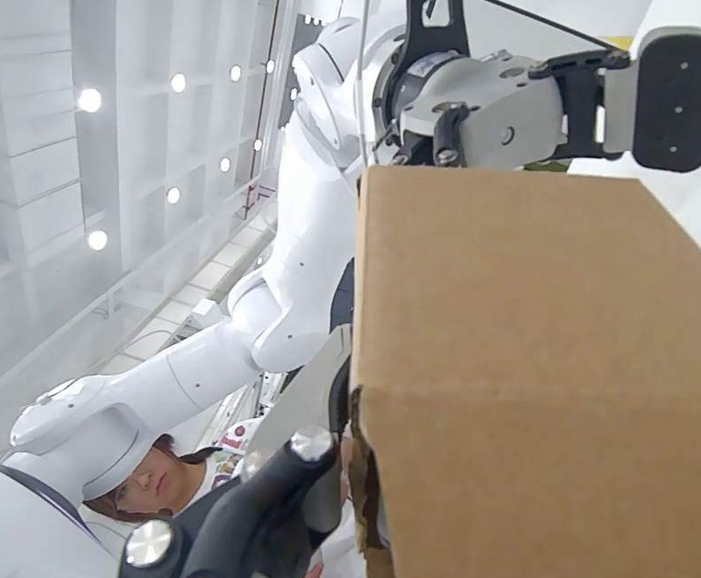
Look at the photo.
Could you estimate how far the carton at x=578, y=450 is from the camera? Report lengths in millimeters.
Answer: Around 60 millimeters
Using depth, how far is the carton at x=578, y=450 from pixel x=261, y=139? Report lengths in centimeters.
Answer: Around 712.4 centimeters
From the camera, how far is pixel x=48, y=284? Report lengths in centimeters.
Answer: Around 446.3 centimeters
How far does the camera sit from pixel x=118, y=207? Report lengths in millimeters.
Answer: Around 4781 millimeters
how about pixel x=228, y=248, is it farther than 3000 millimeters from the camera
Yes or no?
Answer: Yes
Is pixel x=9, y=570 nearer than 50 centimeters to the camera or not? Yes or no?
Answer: Yes
